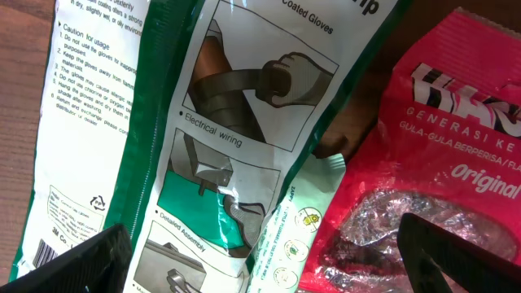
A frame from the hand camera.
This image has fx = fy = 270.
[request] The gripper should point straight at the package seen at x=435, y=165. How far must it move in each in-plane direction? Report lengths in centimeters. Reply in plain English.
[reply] Lining the jaws up with the package seen at x=435, y=165 requires a translation of 7.5 cm to the right and 1.7 cm up.
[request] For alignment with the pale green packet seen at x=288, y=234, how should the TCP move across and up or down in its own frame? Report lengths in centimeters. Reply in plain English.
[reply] To line the gripper up with the pale green packet seen at x=288, y=234 in its own frame, it should move 1.5 cm to the right and 2.1 cm down.
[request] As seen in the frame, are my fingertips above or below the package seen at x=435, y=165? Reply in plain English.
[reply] In the frame, the fingertips are below the package seen at x=435, y=165.
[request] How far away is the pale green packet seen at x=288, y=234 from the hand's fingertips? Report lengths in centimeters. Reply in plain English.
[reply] Distance from the fingertips to the pale green packet seen at x=288, y=234: 3.7 cm.
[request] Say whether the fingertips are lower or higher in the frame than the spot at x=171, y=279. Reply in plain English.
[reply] The fingertips are higher in the frame.
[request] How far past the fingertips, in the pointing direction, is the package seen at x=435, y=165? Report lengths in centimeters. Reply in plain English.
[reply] The fingertips would draw even with the package seen at x=435, y=165 after a forward move of 2.6 cm.
